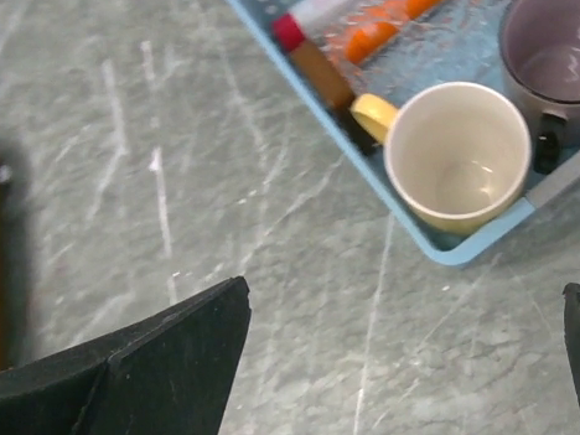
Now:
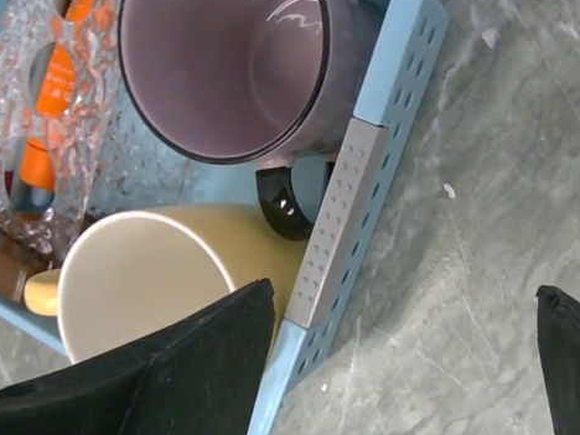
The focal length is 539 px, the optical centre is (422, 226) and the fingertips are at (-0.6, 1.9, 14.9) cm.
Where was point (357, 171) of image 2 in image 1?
out of view
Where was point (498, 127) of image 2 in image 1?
out of view
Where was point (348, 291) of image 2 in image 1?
[506, 232]
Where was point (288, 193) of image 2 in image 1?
[554, 137]
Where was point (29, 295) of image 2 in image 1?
[359, 103]
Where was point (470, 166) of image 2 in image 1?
out of view
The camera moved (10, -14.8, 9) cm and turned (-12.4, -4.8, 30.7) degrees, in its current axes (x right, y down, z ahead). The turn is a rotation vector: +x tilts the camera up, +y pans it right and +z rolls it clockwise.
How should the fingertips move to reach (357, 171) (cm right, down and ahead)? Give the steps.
Same point in image 1: out of view, so can't triangulate
Depth ≈ 18.8 cm
Right of the camera = (x − centre x) × depth / focal length = (357 − 422) × 18.8 / 539 = -2.3 cm
Down from the camera = (y − centre y) × depth / focal length = (171 − 226) × 18.8 / 539 = -1.9 cm
From the fingertips = (right, down, depth) − fingertips = (-2.3, -1.9, 18.8) − (-0.6, 1.9, 14.9) = (-1.7, -3.8, 3.9) cm
Would the fingertips close on that exact spot? no
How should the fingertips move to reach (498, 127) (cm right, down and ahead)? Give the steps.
Same point in image 1: out of view, so can't triangulate
Depth ≈ 25.5 cm
Right of the camera = (x − centre x) × depth / focal length = (498 − 422) × 25.5 / 539 = 3.6 cm
Down from the camera = (y − centre y) × depth / focal length = (127 − 226) × 25.5 / 539 = -4.7 cm
From the fingertips = (right, down, depth) − fingertips = (3.6, -4.7, 25.5) − (-0.6, 1.9, 14.9) = (4.2, -6.6, 10.6) cm
Would the fingertips close on that exact spot? no
